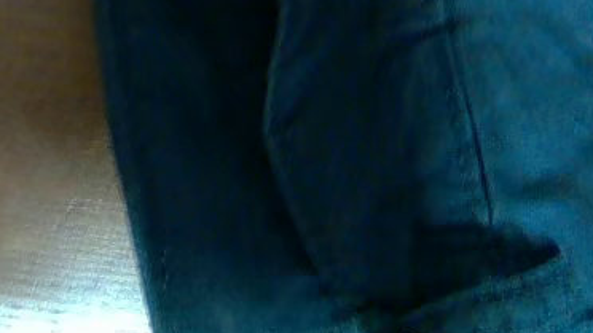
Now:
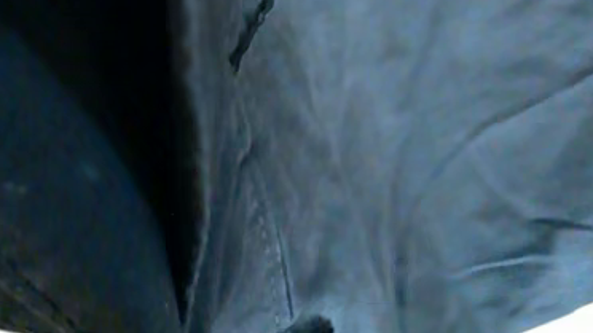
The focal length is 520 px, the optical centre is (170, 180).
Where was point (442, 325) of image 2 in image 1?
out of view
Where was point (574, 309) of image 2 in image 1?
out of view
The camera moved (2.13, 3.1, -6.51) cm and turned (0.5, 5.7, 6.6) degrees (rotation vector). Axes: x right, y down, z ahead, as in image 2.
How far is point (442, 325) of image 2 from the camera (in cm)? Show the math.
Same point in image 1: out of view, so can't triangulate
Depth ≈ 29.7 cm
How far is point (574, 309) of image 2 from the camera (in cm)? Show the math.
Same point in image 1: out of view, so can't triangulate
Depth ≈ 31.0 cm
